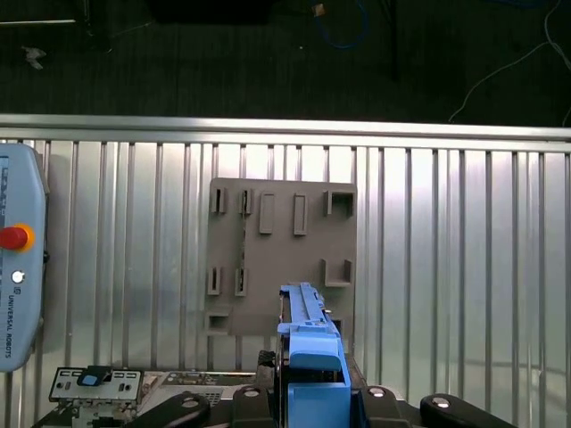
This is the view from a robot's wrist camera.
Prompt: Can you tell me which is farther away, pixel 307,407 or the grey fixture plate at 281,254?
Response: The farther one is the grey fixture plate at 281,254.

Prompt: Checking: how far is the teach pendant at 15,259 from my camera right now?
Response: Looks like 44.7 cm.

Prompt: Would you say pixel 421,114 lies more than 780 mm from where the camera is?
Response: yes

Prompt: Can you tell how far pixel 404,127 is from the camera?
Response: Approximately 50.7 cm.

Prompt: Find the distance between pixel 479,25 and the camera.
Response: 134.5 cm, roughly.

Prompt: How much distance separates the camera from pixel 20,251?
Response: Close to 44.7 cm.

